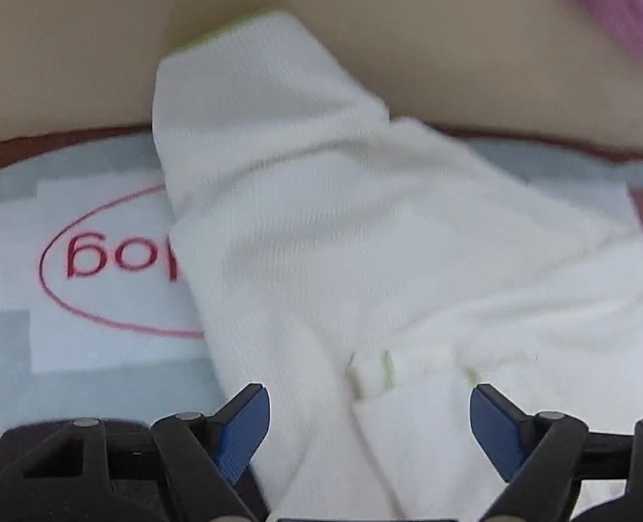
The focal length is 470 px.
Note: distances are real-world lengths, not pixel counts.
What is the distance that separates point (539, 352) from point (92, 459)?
11.38 inches

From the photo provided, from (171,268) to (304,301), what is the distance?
8.3 cm

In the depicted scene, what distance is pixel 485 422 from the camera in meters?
0.125

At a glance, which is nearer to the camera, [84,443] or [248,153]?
[84,443]

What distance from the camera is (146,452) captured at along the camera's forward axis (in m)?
0.088

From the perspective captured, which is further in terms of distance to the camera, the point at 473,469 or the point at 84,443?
the point at 473,469

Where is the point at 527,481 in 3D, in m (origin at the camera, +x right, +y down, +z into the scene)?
(0.036, 0.039, 0.070)

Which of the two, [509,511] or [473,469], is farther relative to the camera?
[473,469]

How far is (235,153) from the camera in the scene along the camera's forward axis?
0.289 m

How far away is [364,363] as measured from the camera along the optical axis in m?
0.265

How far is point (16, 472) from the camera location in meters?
0.071

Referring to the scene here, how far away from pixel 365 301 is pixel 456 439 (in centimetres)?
9.9

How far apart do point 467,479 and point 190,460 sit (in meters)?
0.208

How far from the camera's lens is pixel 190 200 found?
28.6cm

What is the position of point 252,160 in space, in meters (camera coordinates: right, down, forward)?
(-0.045, -0.064, 0.293)

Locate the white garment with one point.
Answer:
(360,248)

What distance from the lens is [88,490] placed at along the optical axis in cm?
6.7

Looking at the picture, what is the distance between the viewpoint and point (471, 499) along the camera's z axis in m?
0.232
